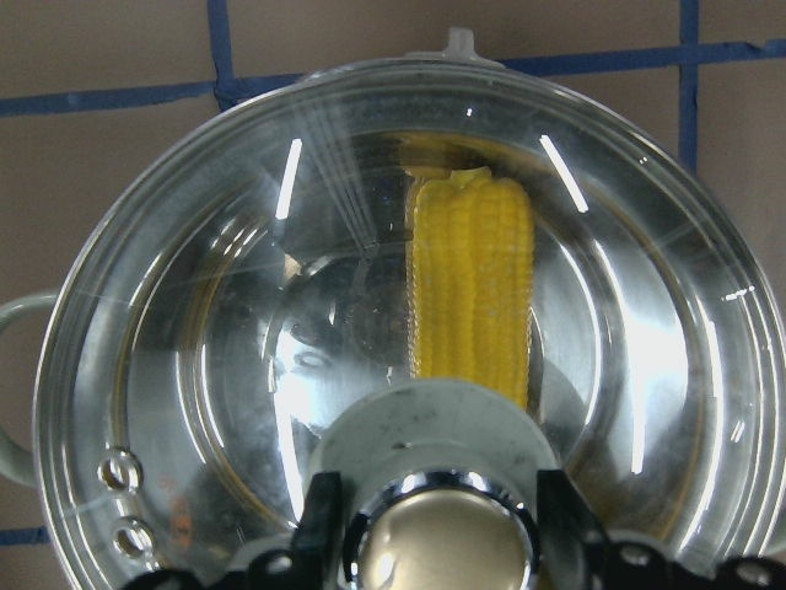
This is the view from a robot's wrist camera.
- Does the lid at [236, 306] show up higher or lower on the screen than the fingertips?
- The lid at [236, 306] is higher in the image.
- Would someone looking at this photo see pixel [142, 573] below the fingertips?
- Yes.
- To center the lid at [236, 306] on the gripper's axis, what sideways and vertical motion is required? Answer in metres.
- The sideways and vertical offset from the gripper's axis to the lid at [236, 306] is 0.08m left and 0.04m up.
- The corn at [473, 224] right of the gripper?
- Yes
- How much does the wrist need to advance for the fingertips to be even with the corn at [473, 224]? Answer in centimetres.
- The gripper's remaining advance to be level with the corn at [473, 224] is 5cm.
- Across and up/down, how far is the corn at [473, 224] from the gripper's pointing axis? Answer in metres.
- To line the gripper up with the corn at [473, 224] in its own frame, it should move 0.02m right and 0.08m up.
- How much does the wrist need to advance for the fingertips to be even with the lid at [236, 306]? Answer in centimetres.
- The axial distance from the jaws to the lid at [236, 306] is 9cm.
